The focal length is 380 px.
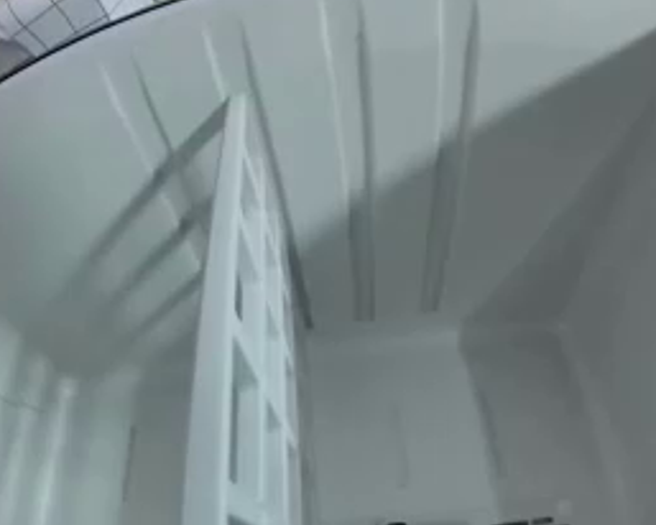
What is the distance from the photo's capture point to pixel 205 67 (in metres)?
0.14

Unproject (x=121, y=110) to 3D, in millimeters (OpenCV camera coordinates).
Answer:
(-76, -63, 140)

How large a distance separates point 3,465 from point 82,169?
0.20 metres

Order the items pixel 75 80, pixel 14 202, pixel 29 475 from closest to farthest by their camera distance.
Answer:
1. pixel 75 80
2. pixel 14 202
3. pixel 29 475

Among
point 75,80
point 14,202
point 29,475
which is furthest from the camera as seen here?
point 29,475

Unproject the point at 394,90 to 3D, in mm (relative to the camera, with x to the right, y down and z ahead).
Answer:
(26, -65, 151)

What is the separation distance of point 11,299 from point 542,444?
13.09 inches

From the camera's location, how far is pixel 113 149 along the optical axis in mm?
150

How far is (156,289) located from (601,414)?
0.877 feet

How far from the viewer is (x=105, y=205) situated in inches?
6.51

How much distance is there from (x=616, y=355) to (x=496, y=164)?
123 mm

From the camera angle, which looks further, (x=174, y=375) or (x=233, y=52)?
(x=174, y=375)

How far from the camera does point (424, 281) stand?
22.5 centimetres

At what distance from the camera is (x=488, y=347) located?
0.25 m

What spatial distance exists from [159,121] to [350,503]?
20.9cm

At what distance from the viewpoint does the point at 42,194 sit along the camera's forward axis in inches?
6.08

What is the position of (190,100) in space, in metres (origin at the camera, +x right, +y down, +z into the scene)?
(-0.049, -0.064, 0.143)

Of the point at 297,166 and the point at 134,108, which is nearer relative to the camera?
the point at 134,108

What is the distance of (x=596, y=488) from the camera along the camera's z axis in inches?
6.90

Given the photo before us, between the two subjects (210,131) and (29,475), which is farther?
(29,475)

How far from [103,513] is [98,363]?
0.363 feet

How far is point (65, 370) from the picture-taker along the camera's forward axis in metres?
0.24

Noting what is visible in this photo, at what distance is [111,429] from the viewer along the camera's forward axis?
0.23 meters
